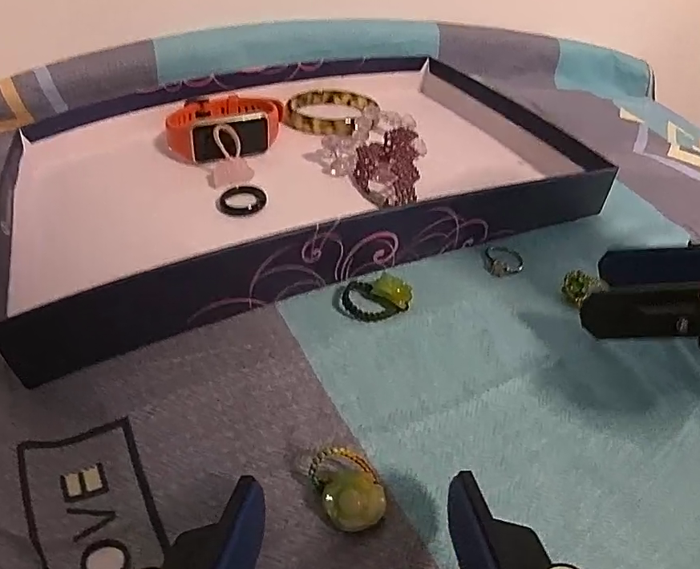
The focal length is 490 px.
Estimate depth: point <234, 206>.
a. 22.6 centimetres
b. 15.8 centimetres
c. 32.2 centimetres
a.
How far does the camera sit from point <575, 533>?
a. 2.7 centimetres
b. 5.7 centimetres
c. 12.0 centimetres
c.
Find the real distance, not the image one, between point <653, 45> and point <575, 533>.
a. 72.3 centimetres
b. 151.6 centimetres
a.
Relative to the camera, is point <122, 4> nearer than point <405, 324>?
a. No
b. Yes
a.
how far is it point <533, 58> to point <444, 207>
a. 39.8 centimetres
b. 20.4 centimetres
a.
Is it more than 20 centimetres from the camera to point <653, 45>?
a. No
b. Yes
b.
is point <444, 207> further away than 45 centimetres from cam
a. No
b. Yes
a.
what is distance of point <533, 58> to the camera
a. 73.8 centimetres
b. 175.7 centimetres
c. 113.9 centimetres
d. 47.9 centimetres
d.
